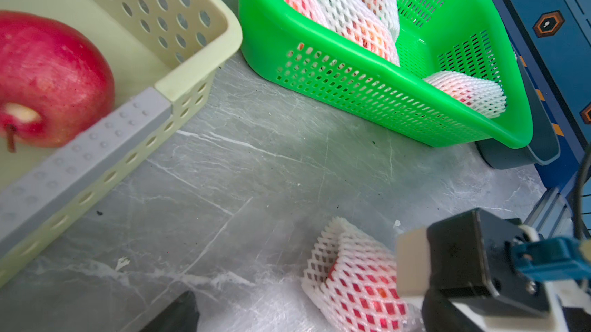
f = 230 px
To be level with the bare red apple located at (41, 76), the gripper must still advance 48 millimeters.
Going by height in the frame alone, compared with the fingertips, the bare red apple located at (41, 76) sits higher.
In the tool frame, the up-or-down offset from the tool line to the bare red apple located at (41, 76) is 77 millimeters up.
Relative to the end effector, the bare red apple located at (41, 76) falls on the left.
